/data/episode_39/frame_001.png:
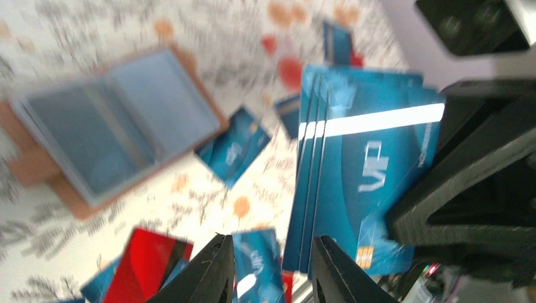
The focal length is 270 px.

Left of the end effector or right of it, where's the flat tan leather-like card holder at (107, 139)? The flat tan leather-like card holder at (107, 139)? left.
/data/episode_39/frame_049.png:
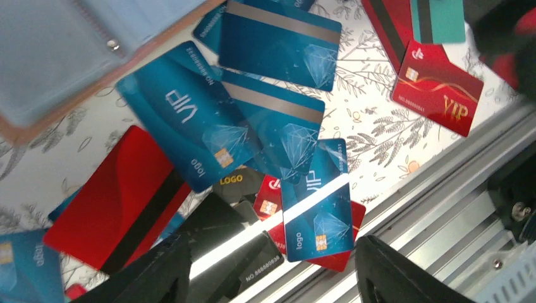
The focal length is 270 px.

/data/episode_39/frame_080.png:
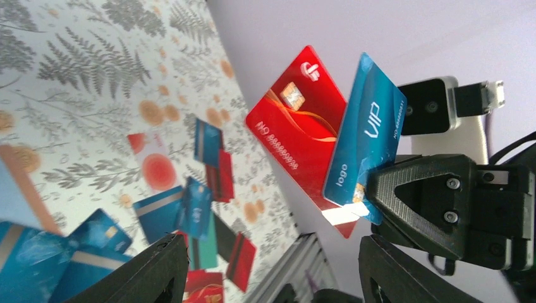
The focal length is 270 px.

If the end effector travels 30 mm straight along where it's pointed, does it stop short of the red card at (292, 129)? yes
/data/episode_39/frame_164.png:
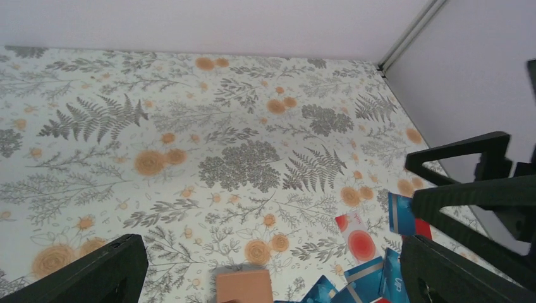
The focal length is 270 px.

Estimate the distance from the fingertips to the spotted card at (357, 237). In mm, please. Around 430 mm to the spotted card at (357, 237).
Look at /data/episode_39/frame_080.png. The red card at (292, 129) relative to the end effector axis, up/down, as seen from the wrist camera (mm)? Nudge it 29 mm up.
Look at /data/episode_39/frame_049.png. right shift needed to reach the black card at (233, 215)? no
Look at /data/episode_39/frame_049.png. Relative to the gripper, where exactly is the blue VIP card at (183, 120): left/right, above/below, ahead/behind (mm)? 58 mm left, 15 mm up and 95 mm forward in the gripper frame.
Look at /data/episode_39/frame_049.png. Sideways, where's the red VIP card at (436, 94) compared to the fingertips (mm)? Roughly 136 mm right.
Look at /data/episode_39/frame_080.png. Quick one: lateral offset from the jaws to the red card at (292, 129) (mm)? 8 mm right or so.
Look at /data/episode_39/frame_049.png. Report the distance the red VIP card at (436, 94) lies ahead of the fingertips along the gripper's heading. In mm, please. 156 mm.
